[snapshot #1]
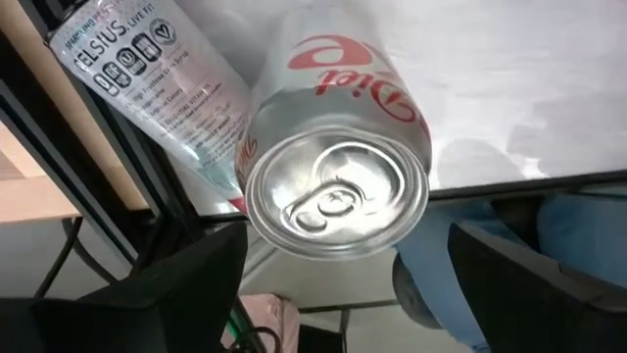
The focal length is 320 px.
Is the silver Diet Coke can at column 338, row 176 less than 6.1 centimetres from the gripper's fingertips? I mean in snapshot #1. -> yes
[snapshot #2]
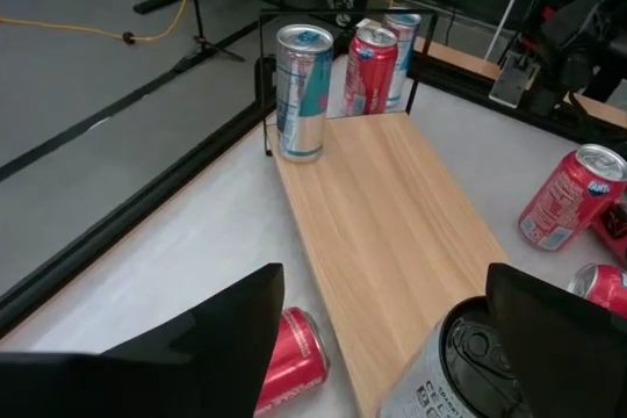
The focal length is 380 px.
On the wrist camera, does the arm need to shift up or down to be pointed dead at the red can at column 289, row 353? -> down
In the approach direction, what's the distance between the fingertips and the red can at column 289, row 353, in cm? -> 12.6 centimetres
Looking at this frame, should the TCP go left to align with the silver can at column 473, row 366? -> no
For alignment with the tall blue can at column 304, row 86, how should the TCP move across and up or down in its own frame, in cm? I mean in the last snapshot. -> 5.2 centimetres to the left / 4.7 centimetres up
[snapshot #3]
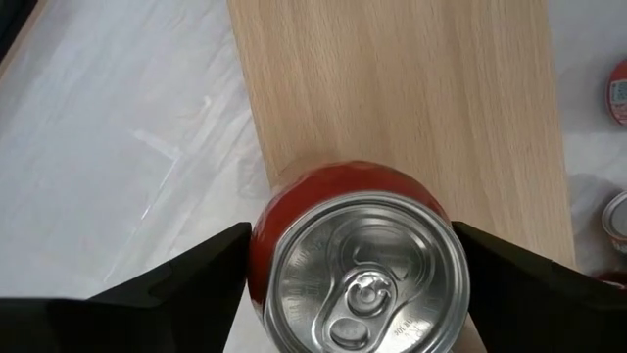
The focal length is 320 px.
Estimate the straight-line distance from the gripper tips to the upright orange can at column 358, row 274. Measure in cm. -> 3.0 centimetres
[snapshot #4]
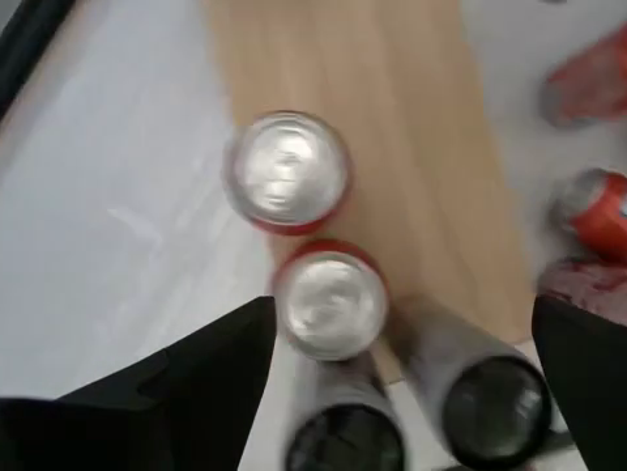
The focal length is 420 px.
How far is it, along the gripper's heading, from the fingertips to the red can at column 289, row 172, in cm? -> 10.5 centimetres
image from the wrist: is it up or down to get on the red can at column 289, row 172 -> up
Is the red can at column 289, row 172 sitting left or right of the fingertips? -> left
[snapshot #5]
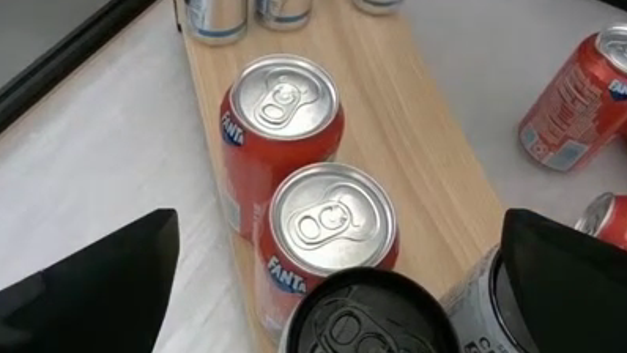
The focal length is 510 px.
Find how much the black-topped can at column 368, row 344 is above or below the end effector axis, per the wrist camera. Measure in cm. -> 5.7 centimetres down
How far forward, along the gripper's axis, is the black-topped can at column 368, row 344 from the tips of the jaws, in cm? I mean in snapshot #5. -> 3.0 centimetres
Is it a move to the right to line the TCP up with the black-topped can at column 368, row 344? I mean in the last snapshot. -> yes
